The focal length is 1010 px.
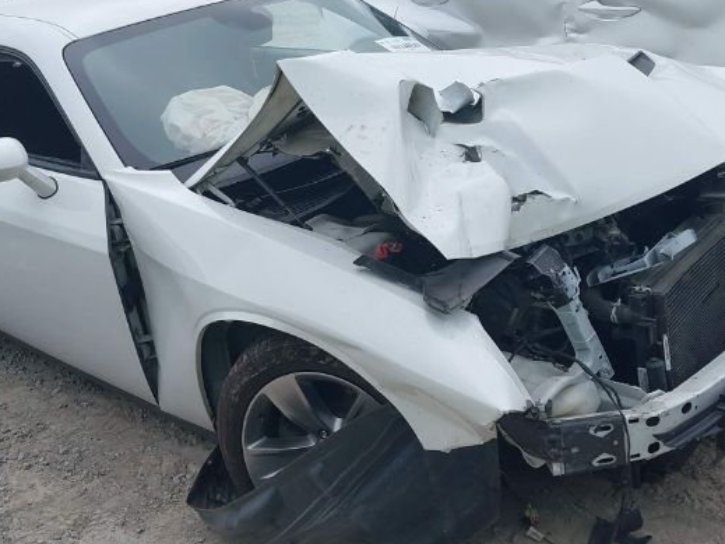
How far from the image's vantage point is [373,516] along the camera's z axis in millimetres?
2774

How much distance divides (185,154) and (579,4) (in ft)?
8.37

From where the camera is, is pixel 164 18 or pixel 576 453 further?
pixel 164 18

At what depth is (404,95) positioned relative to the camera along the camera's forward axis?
284cm

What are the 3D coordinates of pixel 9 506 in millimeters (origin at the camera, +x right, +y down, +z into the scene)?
(-1275, 846, 3623)

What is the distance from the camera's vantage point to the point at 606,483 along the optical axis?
320 cm

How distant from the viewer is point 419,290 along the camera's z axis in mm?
2663

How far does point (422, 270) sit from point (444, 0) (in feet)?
10.2

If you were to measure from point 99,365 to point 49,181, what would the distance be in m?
0.69

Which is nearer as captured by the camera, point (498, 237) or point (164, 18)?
point (498, 237)

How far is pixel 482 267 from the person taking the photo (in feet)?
8.63

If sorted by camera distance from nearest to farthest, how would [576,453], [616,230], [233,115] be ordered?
[576,453], [616,230], [233,115]

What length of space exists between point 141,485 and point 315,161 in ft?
4.31

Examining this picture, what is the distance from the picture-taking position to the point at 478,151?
281 cm

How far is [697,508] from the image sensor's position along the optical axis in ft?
10.1

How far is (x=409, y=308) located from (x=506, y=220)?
0.34 m

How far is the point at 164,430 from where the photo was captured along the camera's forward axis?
3.93m

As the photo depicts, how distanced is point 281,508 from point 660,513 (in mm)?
1134

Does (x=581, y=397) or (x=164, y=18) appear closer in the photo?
(x=581, y=397)

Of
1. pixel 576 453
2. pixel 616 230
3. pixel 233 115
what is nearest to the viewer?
pixel 576 453

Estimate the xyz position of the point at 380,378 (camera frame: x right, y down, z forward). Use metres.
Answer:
(0.05, 0.27, 2.61)

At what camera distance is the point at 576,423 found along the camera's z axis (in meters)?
2.50

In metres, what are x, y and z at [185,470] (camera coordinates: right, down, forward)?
(-0.64, 0.72, 3.66)
